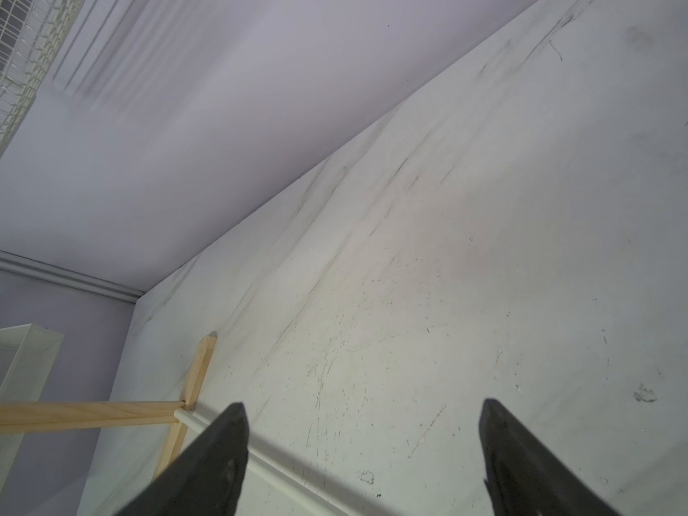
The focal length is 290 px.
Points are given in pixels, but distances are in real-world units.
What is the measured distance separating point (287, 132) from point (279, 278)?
230 millimetres

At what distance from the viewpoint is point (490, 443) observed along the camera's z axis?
86 millimetres

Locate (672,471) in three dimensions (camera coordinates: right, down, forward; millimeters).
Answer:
(194, 117, 162)

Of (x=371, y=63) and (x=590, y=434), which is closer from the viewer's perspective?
(x=590, y=434)

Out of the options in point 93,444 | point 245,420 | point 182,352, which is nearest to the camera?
point 245,420

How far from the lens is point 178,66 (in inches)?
15.73

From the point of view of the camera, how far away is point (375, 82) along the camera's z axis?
437 millimetres

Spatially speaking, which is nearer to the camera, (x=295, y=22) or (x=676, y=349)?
(x=676, y=349)

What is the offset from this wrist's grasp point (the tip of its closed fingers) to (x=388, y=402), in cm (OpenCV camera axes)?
(3.9, 8.4, 19.1)

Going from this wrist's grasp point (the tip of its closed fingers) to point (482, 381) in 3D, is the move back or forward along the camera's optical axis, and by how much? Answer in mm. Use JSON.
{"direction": "forward", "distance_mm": 146}

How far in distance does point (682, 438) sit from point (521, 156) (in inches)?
9.31

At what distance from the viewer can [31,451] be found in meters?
0.610

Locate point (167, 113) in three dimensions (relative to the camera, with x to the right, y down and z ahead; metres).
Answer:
(-0.267, -0.204, 0.451)

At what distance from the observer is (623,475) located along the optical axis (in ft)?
0.572

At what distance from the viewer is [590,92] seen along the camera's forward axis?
0.880 feet

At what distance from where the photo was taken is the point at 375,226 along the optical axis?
38.3cm

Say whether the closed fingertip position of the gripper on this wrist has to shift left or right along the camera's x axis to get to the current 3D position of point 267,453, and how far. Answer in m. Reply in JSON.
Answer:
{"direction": "left", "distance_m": 0.097}

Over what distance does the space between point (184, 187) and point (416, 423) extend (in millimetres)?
549

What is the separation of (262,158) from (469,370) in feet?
1.518

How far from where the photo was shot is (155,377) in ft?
1.998

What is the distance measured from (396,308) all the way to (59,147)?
1.875 ft

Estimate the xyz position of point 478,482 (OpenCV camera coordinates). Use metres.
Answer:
(0.104, 0.161, 0.220)

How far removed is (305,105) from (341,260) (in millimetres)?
243

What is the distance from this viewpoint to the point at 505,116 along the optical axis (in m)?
0.318

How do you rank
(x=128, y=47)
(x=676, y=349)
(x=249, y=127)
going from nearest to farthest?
(x=676, y=349), (x=128, y=47), (x=249, y=127)

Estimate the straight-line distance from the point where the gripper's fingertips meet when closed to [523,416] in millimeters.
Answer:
189

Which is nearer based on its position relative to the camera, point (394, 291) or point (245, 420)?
point (245, 420)
